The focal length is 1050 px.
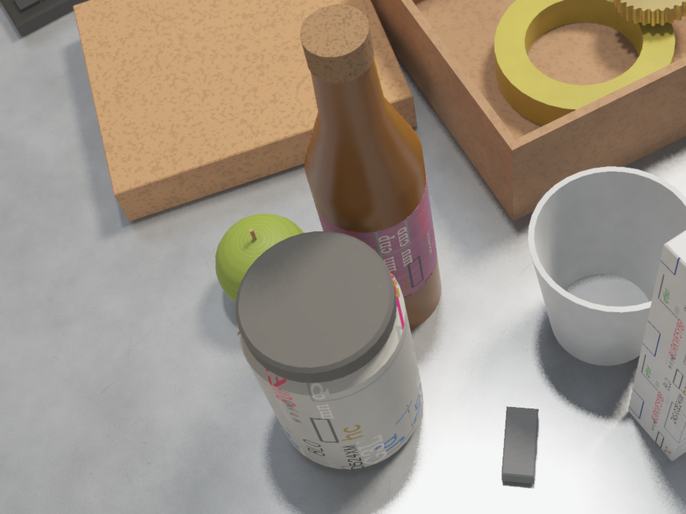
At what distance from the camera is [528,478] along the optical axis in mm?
564

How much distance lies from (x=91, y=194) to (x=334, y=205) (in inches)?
10.30

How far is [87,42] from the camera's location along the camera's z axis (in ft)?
2.448

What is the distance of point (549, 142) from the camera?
60.4 centimetres

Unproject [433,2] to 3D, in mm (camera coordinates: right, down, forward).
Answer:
(65, -184, 757)

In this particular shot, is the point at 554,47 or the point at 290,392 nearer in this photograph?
the point at 290,392

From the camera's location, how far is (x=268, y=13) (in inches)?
28.90

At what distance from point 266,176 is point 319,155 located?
202 mm

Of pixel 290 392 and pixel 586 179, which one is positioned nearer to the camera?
pixel 290 392

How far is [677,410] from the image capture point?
51.8 centimetres

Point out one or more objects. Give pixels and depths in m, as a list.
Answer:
- cup (603, 258): 0.613 m

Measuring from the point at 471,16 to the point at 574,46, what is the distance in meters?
0.077

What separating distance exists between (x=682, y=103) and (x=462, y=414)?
23.2 cm

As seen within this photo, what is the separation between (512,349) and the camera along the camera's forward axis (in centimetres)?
61.3

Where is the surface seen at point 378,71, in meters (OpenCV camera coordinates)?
(0.023, -0.123, 0.693)

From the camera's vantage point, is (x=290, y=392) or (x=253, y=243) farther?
(x=253, y=243)

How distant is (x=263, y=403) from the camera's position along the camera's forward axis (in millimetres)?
619

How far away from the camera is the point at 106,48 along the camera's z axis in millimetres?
740
